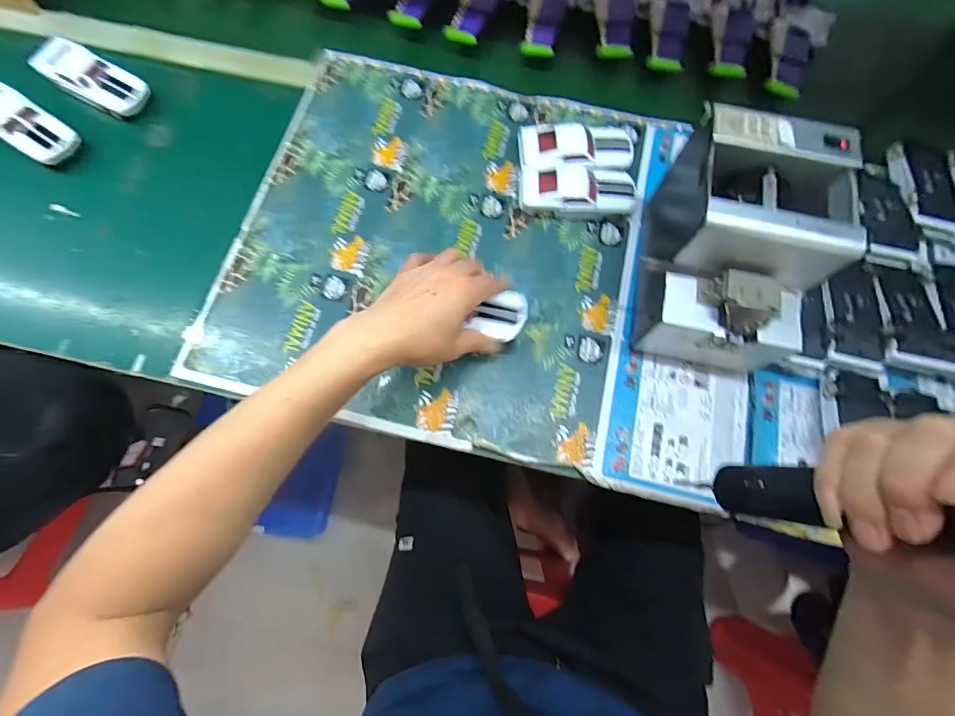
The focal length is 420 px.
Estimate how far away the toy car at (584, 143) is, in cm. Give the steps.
Edge pixels: (518, 144), (634, 147)
Real size ≈ 13.7 cm
Apparent size = √((634 - 518)² + (147 - 144)²) = 116 px
Distance from the camera = focal length · real size / apparent size = 420 · 13.7 / 116 = 49.6 cm
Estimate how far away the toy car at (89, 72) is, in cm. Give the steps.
Edge pixels: (37, 49), (144, 108)
Real size ≈ 14.7 cm
Apparent size = √((144 - 37)² + (108 - 49)²) = 122 px
Distance from the camera = focal length · real size / apparent size = 420 · 14.7 / 122 = 50.6 cm
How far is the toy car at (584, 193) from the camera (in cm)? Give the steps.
Edge pixels: (518, 190), (636, 190)
Real size ≈ 13.4 cm
Apparent size = 636 - 518 = 118 px
Distance from the camera = focal length · real size / apparent size = 420 · 13.4 / 118 = 47.7 cm
